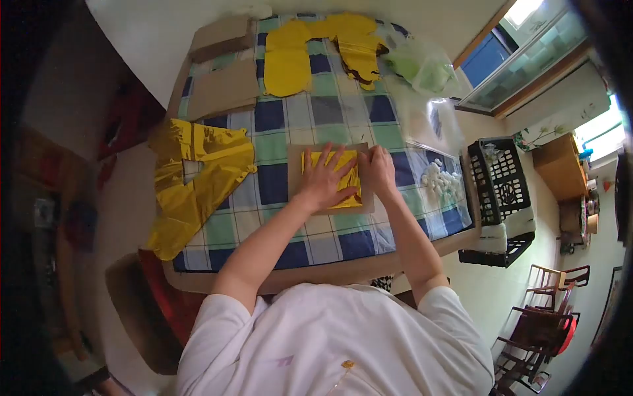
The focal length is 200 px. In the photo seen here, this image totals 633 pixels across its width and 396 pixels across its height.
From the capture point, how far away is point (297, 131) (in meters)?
0.461

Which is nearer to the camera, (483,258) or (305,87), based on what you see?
(305,87)

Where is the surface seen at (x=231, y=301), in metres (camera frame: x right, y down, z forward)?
(-0.126, 0.147, 0.237)

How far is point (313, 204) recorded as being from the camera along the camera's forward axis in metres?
0.397

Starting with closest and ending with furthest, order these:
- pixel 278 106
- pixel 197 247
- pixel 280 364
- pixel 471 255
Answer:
1. pixel 280 364
2. pixel 197 247
3. pixel 278 106
4. pixel 471 255

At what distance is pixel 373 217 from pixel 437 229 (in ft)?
0.605

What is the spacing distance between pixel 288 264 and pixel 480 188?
642 mm

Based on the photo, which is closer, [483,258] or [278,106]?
[278,106]

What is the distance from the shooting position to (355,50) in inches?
20.74

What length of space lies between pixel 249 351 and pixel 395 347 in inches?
6.98

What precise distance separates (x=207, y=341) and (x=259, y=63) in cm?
65.6

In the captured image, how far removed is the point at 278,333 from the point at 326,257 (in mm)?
223

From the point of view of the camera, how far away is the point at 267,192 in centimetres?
42.9

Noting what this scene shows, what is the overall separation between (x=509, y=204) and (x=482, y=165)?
0.354 m

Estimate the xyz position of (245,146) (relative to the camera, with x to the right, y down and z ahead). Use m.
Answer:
(-0.176, -0.114, 0.434)

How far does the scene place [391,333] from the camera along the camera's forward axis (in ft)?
0.698

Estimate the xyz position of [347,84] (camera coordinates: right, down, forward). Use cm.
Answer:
(7.1, -31.1, 50.2)

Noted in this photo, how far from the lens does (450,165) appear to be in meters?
0.514

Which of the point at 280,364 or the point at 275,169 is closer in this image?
the point at 280,364

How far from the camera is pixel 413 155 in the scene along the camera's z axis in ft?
1.605

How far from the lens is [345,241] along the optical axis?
0.437 metres

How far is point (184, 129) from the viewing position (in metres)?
0.427

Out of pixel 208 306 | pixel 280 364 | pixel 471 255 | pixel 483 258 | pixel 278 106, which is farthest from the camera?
pixel 471 255
